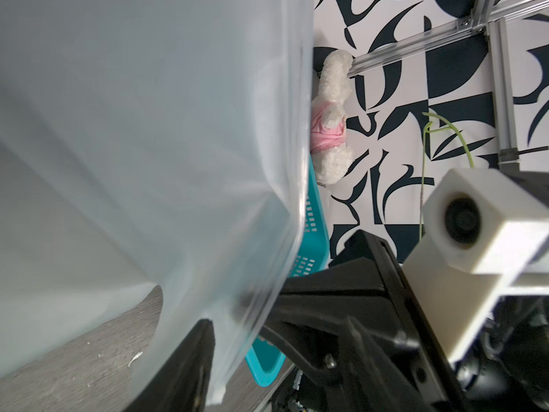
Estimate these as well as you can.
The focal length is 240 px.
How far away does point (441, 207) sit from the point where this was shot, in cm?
Point (441, 207) sits about 10.5 centimetres away.
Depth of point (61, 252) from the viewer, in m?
I'd estimate 0.204 metres.
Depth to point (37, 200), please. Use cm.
About 19.1 centimetres from the camera.
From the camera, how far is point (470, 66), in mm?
Somewhere near 591 millimetres.
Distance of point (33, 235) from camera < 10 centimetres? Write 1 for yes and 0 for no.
0
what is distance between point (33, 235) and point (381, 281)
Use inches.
I'd say 10.2 inches.
